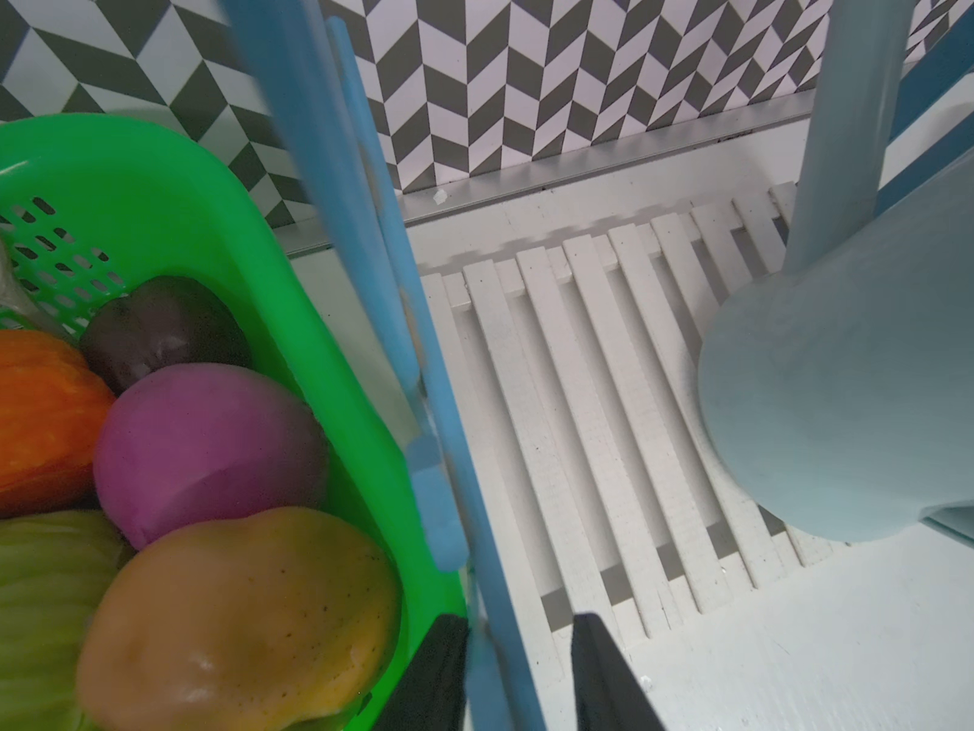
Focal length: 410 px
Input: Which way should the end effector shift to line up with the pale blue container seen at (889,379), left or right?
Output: right
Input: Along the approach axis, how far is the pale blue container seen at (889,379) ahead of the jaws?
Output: 7.3 centimeters
